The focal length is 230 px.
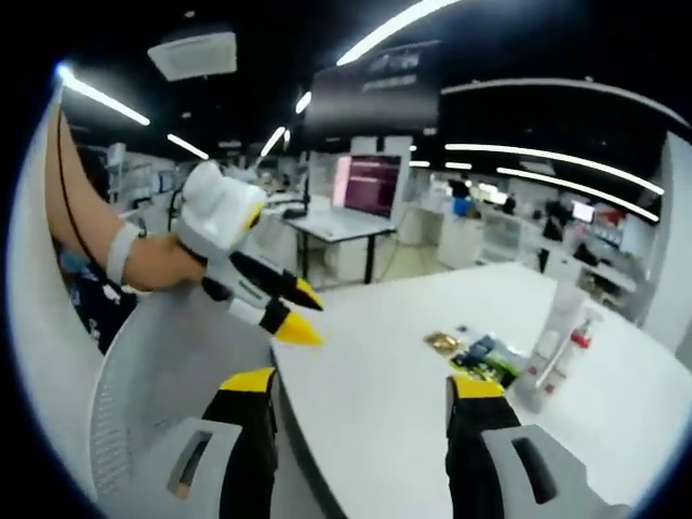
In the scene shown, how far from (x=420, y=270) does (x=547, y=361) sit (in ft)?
8.275

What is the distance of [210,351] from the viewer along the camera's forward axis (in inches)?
12.01

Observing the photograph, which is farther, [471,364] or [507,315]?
[507,315]

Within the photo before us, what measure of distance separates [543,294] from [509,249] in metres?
1.235

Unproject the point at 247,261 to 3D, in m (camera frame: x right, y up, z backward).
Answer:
(-0.118, 0.010, -0.217)

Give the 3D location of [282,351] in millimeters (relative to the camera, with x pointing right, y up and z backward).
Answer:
(-128, -134, -345)

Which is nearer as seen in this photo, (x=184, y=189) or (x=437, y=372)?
(x=184, y=189)

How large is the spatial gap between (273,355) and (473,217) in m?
2.927

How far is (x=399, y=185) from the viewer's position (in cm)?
66.8

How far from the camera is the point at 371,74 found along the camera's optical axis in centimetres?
55.7

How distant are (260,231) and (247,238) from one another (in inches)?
62.98

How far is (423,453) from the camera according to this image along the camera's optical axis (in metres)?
0.196

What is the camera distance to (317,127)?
76.3 cm

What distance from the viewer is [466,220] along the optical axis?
2.502 metres

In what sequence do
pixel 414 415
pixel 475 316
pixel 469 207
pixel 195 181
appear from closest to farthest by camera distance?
1. pixel 195 181
2. pixel 414 415
3. pixel 475 316
4. pixel 469 207

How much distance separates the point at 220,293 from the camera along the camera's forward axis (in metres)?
0.187

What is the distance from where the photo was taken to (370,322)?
454 mm
